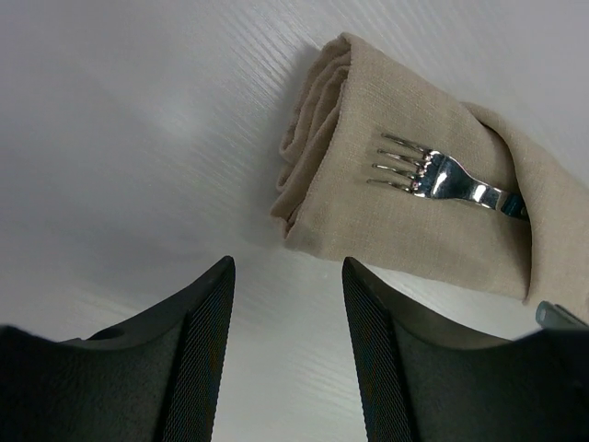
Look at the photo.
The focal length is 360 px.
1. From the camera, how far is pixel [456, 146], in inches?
Roughly 6.9 in.
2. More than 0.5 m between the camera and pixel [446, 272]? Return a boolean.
False
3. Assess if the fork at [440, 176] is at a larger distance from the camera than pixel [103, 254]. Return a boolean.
True
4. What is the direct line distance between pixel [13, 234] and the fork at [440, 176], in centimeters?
Roughly 18.2 cm.
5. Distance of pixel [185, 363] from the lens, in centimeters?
Roughly 8.2 cm.
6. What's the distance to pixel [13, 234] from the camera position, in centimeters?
Roughly 12.7 cm.
